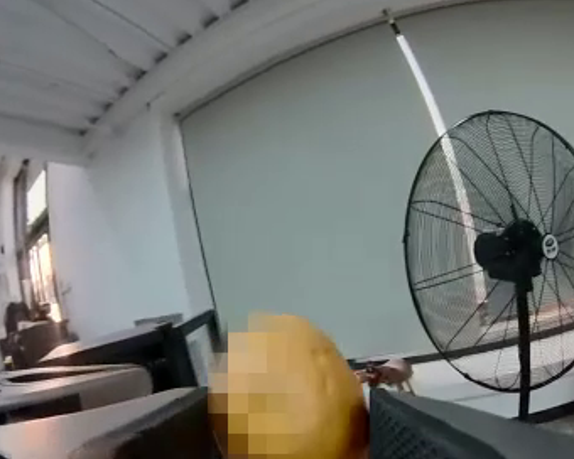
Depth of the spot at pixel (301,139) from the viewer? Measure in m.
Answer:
1.784
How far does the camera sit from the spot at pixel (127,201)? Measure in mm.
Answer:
2120
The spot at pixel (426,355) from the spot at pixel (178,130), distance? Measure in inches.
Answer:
104.4
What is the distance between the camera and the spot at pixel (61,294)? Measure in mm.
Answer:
2743
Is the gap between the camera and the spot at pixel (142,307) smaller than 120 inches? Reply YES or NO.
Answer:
YES
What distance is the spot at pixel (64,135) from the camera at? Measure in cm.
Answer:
221.2
